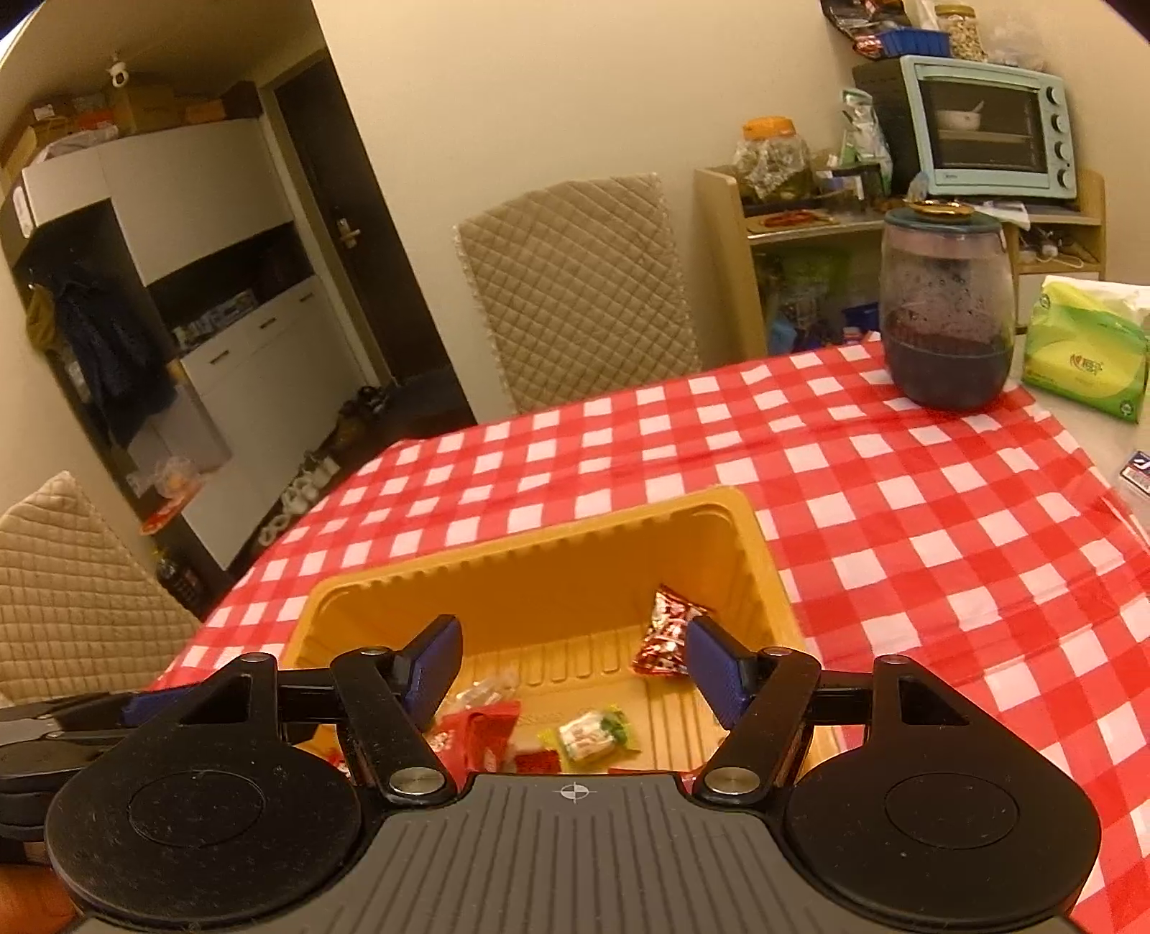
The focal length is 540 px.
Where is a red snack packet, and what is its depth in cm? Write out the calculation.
Location: (660, 650)
Edges: (654, 675), (684, 598)
Apparent span = √((684 − 654)² + (675 − 598)²) = 83 px
Real span ≈ 4.4 cm
Depth = focal length × real span ÷ apparent span = 540 × 4.4 ÷ 83 = 28.6 cm
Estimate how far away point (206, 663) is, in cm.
39.0
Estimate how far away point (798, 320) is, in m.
1.11
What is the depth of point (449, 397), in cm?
280.7
